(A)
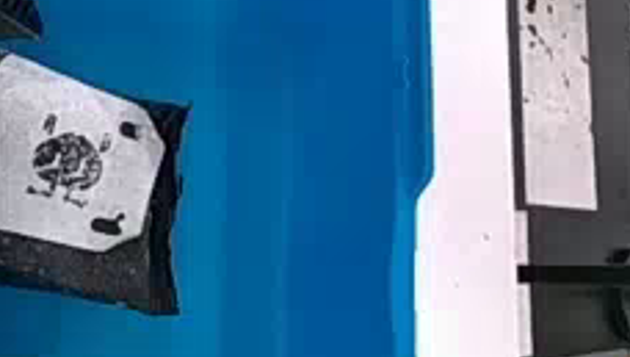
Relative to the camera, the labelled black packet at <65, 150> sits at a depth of 19.7 cm.
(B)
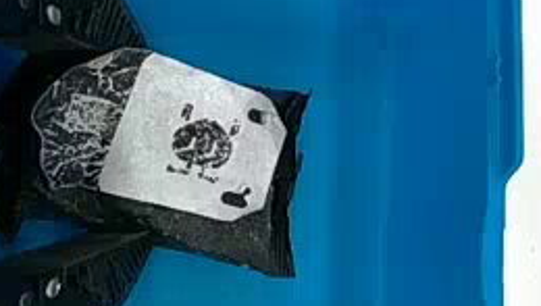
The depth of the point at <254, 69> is 23.4 cm.
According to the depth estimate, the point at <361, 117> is 25.6 cm from the camera.
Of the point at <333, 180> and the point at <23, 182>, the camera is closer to the point at <23, 182>.
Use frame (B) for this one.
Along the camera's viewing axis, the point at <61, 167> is 15.6 cm out.
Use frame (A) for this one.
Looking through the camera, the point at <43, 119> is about 19.2 cm away.
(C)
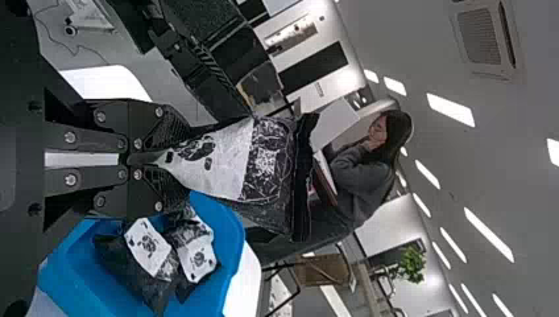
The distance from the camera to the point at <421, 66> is 426.5 cm.
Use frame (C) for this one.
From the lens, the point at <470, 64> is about 309.9 cm away.
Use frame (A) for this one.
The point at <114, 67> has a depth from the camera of 25.2 cm.
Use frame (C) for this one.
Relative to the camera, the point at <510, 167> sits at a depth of 326.4 cm.
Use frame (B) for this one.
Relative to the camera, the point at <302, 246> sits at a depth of 23.6 cm.
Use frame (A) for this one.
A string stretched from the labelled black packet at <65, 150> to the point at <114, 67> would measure 6.7 cm.
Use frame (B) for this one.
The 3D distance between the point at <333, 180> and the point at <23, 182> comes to 14.7 cm.
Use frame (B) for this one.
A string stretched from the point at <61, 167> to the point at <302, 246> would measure 12.6 cm.
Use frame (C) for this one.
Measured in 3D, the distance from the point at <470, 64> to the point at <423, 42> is 95.7 cm.
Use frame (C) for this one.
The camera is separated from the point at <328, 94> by 702.4 cm.
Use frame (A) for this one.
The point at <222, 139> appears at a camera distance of 28.1 cm.
